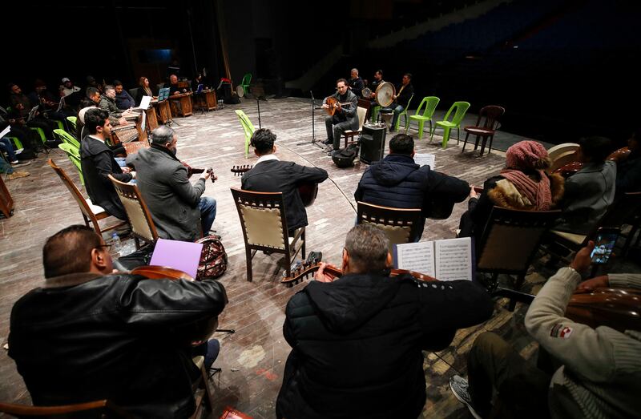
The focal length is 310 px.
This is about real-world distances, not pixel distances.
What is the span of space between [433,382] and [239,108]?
10.4m

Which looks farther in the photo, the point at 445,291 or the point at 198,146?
the point at 198,146

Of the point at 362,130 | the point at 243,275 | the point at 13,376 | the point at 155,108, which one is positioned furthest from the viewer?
the point at 155,108

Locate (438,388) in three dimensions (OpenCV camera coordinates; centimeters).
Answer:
(77, 116, 203)

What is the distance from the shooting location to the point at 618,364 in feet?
3.31

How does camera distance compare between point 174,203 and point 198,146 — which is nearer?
point 174,203

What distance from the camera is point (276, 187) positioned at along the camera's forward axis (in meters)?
2.65

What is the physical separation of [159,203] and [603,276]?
10.0ft

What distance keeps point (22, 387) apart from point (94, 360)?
157 centimetres

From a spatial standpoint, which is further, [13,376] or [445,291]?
[13,376]

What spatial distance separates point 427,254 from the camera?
5.90ft

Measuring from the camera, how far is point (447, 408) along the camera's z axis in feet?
6.28

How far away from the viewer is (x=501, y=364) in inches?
62.4

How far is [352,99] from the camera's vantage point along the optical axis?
644 centimetres

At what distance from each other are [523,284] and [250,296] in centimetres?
253

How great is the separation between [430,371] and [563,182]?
6.14ft

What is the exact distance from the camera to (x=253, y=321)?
2516 millimetres

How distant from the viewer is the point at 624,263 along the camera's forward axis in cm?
316

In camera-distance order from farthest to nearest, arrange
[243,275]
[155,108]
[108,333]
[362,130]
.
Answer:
[155,108] → [362,130] → [243,275] → [108,333]

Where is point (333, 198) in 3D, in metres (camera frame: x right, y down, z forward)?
(0.19, -0.16, 4.50)

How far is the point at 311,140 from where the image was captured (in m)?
7.11

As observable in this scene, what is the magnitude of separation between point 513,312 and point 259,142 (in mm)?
2596

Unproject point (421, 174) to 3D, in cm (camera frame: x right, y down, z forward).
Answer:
(80, -28, 248)
